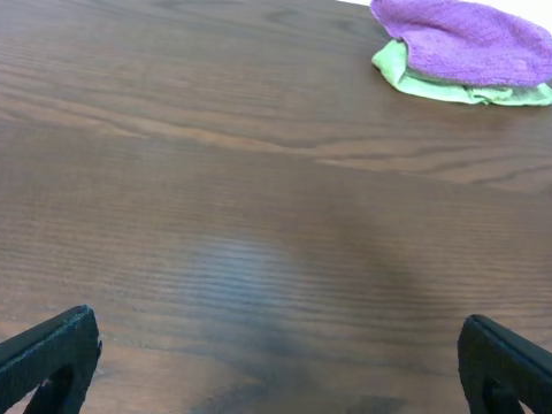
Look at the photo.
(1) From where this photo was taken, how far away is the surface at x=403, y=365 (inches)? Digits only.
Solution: 8.6
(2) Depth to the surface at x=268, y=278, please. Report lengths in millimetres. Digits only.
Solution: 242
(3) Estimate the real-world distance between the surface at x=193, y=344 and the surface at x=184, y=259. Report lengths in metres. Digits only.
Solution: 0.056
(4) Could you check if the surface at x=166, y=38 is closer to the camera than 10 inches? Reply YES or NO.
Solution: NO.
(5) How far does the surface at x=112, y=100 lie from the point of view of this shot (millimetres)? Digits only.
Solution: 329
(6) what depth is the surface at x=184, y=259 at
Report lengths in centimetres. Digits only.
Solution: 24.2
